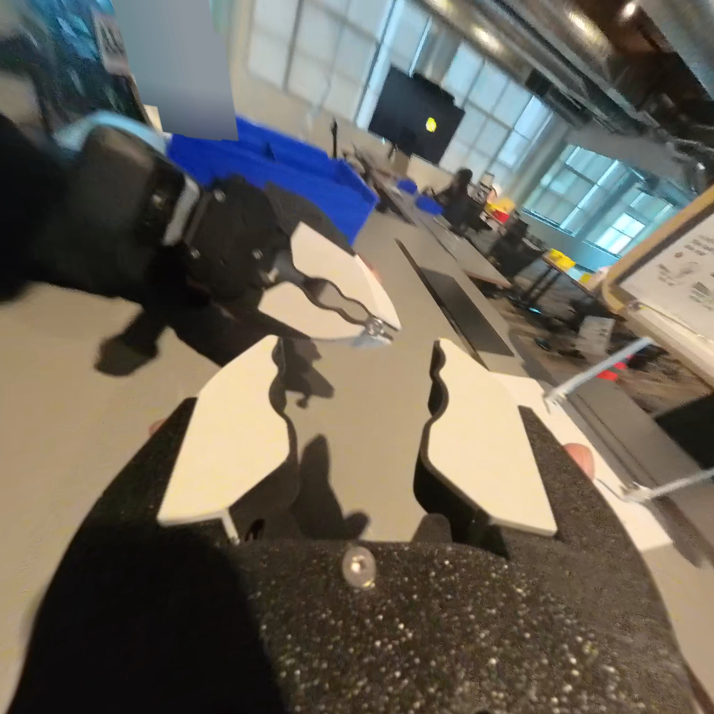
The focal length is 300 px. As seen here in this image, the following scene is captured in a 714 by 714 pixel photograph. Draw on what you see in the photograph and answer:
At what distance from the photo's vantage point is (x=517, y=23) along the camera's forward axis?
410.7 centimetres

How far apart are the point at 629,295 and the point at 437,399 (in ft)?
1.42

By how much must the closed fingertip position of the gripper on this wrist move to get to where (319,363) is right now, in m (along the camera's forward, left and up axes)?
(0.164, 0.038, -0.018)

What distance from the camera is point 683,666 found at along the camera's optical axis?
23.4 centimetres

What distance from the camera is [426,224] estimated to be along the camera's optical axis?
3.01 metres

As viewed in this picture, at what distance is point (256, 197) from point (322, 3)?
24.461 feet

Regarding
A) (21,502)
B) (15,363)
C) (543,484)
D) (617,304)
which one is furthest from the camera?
(617,304)

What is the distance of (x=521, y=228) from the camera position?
3.76m

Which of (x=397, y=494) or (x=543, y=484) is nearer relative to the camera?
(x=543, y=484)

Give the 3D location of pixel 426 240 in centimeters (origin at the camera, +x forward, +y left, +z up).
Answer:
(80.3, -18.7, 31.3)

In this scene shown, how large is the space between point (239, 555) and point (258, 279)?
0.576 feet

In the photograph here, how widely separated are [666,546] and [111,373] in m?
0.56

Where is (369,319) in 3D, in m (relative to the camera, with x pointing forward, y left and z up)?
(0.192, -0.008, 0.024)

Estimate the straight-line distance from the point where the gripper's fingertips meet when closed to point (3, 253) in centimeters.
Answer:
28.1

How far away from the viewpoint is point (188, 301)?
29.2 centimetres

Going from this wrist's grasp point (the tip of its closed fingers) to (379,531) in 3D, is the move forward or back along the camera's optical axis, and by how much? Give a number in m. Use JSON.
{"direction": "forward", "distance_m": 0.069}

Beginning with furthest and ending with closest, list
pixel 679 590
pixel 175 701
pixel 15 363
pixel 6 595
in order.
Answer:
pixel 679 590 → pixel 15 363 → pixel 6 595 → pixel 175 701

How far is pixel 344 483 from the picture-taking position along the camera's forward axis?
0.743ft

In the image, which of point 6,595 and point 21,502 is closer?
point 6,595

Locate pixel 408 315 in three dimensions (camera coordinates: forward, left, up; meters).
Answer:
(0.459, -0.078, 0.063)

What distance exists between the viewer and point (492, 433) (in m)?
0.08

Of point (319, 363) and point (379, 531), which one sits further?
point (319, 363)

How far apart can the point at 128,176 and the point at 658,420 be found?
2897mm

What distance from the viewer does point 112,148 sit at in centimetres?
10.9

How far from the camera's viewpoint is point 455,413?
8.3cm

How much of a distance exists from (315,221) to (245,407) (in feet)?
0.47

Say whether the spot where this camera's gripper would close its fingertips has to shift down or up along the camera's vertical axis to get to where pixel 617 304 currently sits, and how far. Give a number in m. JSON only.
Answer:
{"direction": "up", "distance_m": 0.056}
